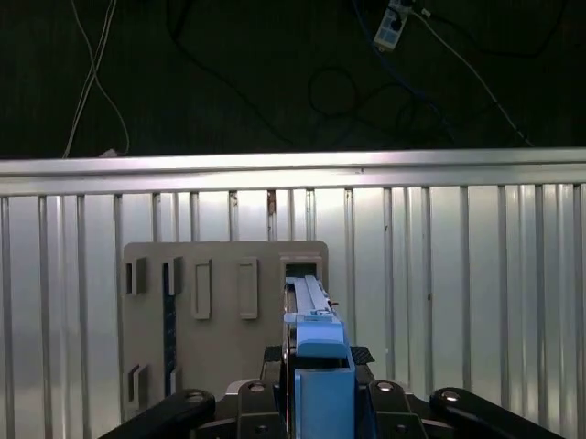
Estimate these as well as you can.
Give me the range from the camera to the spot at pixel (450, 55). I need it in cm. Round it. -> About 121 centimeters
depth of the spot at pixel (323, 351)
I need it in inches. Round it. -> About 5 inches
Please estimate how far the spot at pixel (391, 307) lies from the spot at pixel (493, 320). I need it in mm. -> About 107 millimeters
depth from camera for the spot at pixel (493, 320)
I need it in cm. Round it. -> About 37 centimeters
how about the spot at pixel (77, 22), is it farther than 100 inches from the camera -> No
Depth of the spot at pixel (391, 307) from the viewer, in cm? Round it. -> About 38 centimeters
